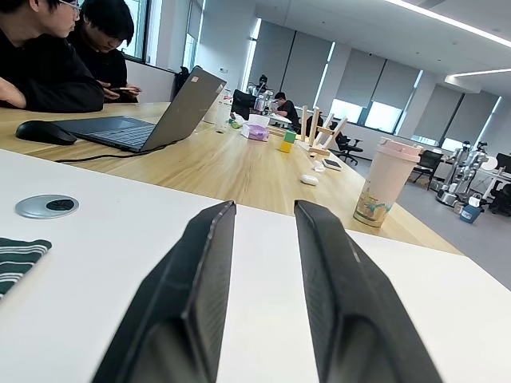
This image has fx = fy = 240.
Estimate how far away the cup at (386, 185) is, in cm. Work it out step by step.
True span ≈ 17.5 cm
Edge pixels: (371, 225), (402, 143)
Span in the image = √((402 − 371)² + (225 − 143)²) = 88 px
Distance from the camera = focal length × true span ÷ span in the image = 240 × 17.5 ÷ 88 = 47.7 cm
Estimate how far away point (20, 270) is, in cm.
19.9
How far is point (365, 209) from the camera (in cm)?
51.5
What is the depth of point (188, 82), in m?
0.579
